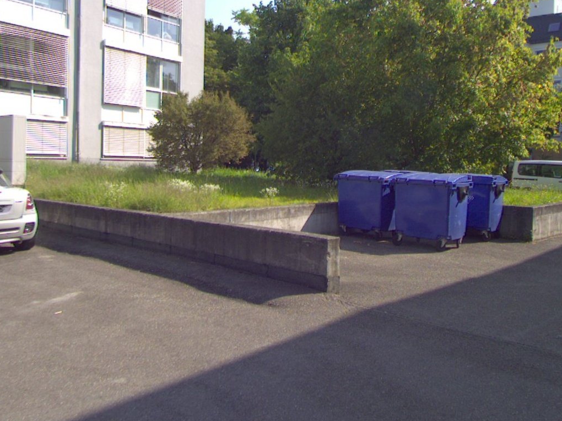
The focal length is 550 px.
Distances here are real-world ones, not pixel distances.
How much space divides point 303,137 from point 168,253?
937 cm

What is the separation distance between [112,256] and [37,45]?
16.8 meters

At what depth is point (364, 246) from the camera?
392 inches

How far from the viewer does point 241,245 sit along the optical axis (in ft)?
22.6

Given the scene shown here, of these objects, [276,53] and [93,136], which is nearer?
[276,53]

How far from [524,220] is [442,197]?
2.85 metres

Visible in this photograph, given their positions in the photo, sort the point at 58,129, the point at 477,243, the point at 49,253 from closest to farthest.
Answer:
the point at 49,253
the point at 477,243
the point at 58,129

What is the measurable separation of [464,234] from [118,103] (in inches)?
629

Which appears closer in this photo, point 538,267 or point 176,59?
point 538,267

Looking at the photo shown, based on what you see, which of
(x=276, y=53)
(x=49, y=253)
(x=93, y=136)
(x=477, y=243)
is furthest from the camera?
(x=93, y=136)

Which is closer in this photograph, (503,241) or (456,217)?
(456,217)

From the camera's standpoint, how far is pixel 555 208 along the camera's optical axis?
12.5 meters

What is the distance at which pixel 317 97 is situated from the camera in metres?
15.8

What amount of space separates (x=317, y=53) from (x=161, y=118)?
740 cm

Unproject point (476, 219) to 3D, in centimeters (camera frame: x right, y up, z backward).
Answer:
(398, -17, -1143)

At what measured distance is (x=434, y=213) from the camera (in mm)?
10061

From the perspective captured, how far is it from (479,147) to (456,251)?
24.3ft

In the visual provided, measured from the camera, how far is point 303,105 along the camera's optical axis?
16503mm

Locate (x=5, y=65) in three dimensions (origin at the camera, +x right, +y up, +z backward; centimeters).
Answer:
(-932, 470, -1777)

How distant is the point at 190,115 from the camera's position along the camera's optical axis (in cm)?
1922

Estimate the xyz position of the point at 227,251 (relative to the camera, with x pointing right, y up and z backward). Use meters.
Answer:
(-0.69, -0.50, -7.03)

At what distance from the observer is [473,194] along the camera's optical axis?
11.4 m

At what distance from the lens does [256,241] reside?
6.74m
